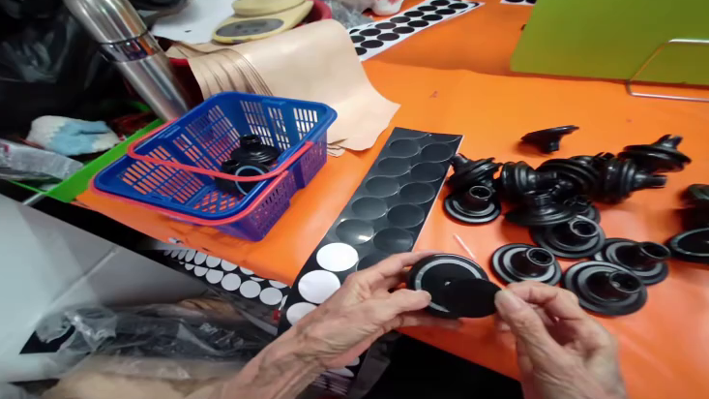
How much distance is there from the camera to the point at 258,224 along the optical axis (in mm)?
323

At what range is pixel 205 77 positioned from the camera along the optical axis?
408 millimetres

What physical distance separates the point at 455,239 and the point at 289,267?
0.618 ft

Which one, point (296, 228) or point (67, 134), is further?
point (67, 134)

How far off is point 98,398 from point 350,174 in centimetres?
82.1

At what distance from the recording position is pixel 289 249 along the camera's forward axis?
338mm

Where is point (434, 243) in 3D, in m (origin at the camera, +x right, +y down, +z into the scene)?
(0.089, 0.066, 0.333)

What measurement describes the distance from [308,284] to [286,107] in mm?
287

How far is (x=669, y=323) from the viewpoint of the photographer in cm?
26.0

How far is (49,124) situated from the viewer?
42.0cm

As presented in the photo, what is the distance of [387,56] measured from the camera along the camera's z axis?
0.66 metres

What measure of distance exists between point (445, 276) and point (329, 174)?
9.72 inches

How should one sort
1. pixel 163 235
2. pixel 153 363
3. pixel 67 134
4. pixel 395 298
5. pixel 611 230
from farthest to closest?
pixel 153 363 > pixel 67 134 > pixel 163 235 > pixel 611 230 > pixel 395 298

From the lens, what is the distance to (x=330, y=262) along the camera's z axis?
321mm

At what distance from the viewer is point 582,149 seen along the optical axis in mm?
434

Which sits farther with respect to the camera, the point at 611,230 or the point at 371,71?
the point at 371,71

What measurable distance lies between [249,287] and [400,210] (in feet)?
1.35

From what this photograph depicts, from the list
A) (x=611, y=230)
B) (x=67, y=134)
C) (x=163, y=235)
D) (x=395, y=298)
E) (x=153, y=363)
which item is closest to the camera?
(x=395, y=298)

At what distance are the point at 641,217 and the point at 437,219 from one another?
235 mm

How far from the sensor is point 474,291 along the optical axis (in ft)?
0.78

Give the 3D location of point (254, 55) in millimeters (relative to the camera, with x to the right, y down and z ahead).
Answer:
(-131, -247, 416)

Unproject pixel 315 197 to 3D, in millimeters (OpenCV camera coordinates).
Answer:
(-50, -2, 392)

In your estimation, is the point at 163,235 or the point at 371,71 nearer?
the point at 163,235
